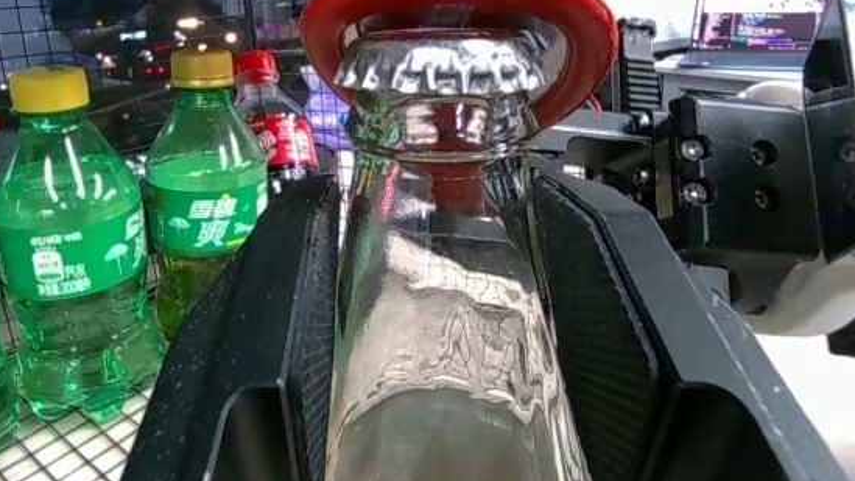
**What would you say the width of the cap at pixel 41,87 is in mm? Reply in plain English.**
I'd estimate 19 millimetres.

**Guess how far the cap at pixel 41,87 is from the lens. [mm] Reply in plain English.**
Estimated at 253 millimetres.

